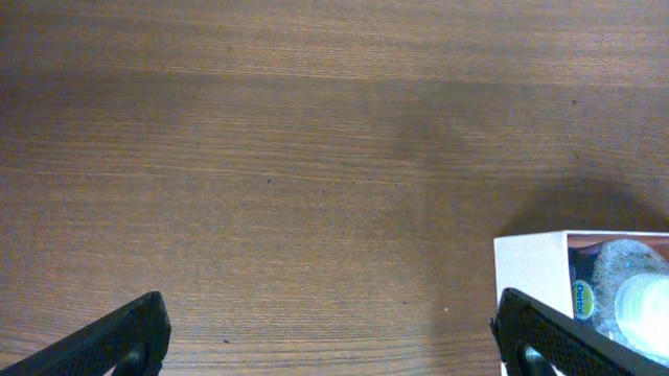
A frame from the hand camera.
Question: Tell me if pixel (566,257) is farther away than pixel (302,70).
[A] No [B] Yes
Answer: A

Question: Estimate how far from the lens pixel (26,319) is.
[A] 1.2 inches [B] 2.5 inches [C] 11.3 inches [D] 5.3 inches
Answer: C

Question: Find the distance between pixel (281,191) and pixel (87,140).
[A] 2.4 inches [B] 7.6 inches [C] 4.3 inches
Answer: B

Question: If you measured straight from pixel (105,114) to pixel (302,70) with a ruler, what would you get?
[A] 7.7 inches [B] 11.2 inches
Answer: A

